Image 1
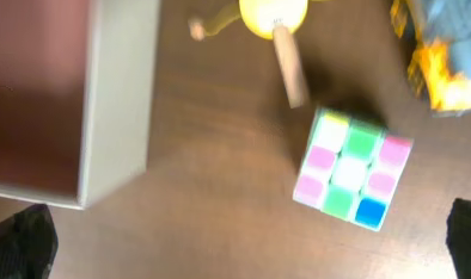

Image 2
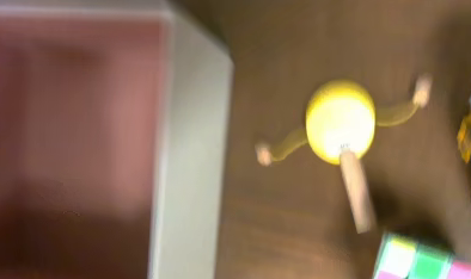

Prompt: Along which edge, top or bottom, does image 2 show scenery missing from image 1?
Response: top

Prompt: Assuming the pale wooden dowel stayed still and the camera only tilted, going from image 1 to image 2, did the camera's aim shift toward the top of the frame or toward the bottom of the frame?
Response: toward the top of the frame

